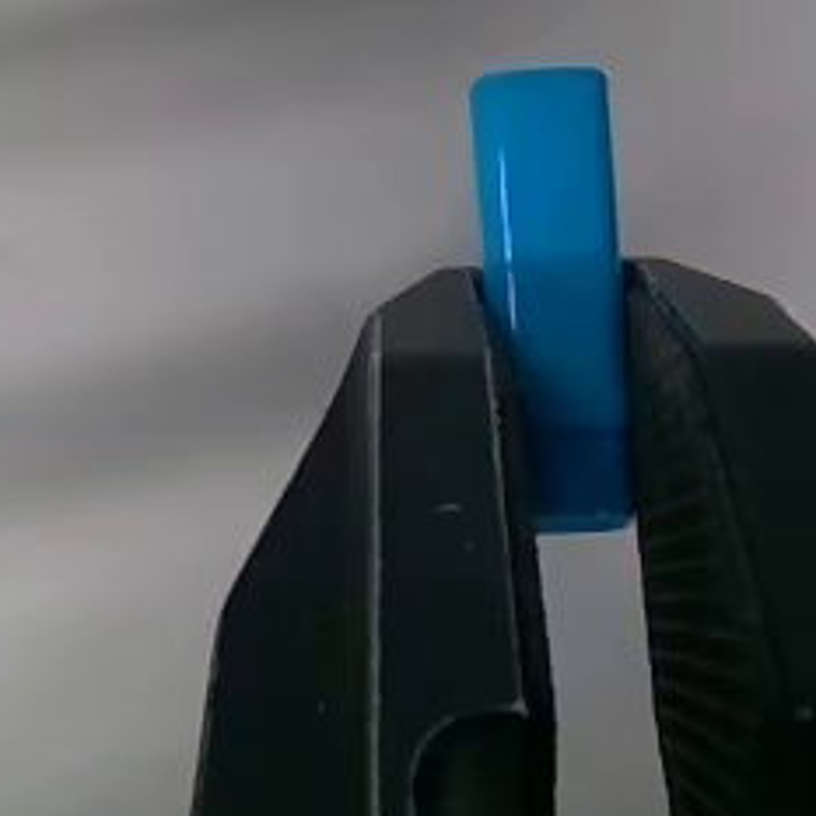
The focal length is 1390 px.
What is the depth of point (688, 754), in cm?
7.4
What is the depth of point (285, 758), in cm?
6.0
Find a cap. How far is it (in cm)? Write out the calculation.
Position in the image: (544, 229)
Endpoints: (537, 71), (576, 535)
Apparent size = √((576 − 537)² + (535 − 71)²) = 466 px
True size ≈ 3.2 cm
Distance from the camera = focal length × true size ÷ apparent size = 1390 × 3.2 ÷ 466 = 9.5 cm
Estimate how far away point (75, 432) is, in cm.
13.9
